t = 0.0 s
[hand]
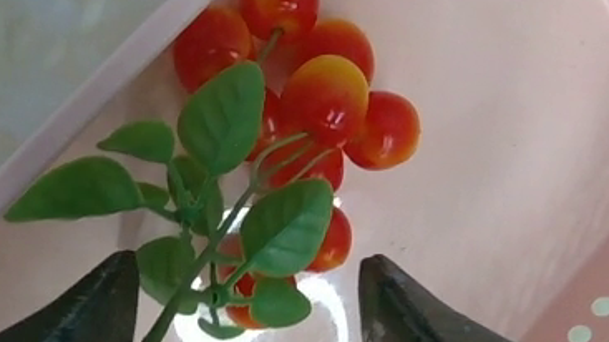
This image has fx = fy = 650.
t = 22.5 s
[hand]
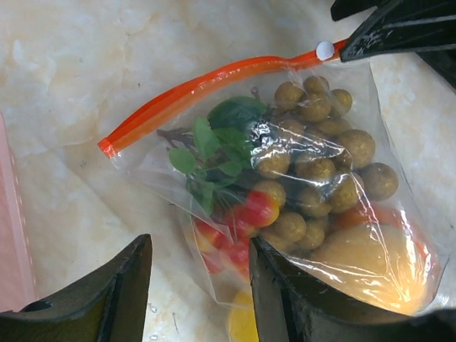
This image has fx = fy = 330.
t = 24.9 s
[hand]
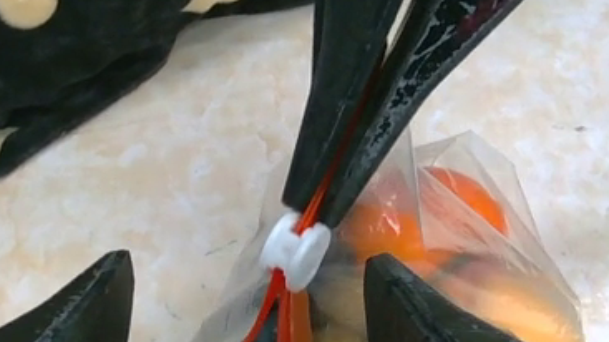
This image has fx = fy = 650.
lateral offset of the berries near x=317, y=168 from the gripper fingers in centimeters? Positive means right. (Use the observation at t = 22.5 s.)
+8.0
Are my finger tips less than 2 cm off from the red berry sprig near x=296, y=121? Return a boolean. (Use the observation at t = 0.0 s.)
False
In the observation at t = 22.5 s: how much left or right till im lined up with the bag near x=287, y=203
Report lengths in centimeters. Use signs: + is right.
+6.0
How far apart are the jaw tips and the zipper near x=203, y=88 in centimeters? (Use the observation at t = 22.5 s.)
10.9
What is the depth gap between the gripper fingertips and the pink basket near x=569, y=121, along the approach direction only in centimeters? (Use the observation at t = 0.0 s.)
10.2
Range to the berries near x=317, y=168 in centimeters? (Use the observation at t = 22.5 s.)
22.7
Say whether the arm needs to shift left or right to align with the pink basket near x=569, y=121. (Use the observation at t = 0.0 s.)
right
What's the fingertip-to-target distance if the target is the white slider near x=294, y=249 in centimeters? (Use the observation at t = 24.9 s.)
1.8
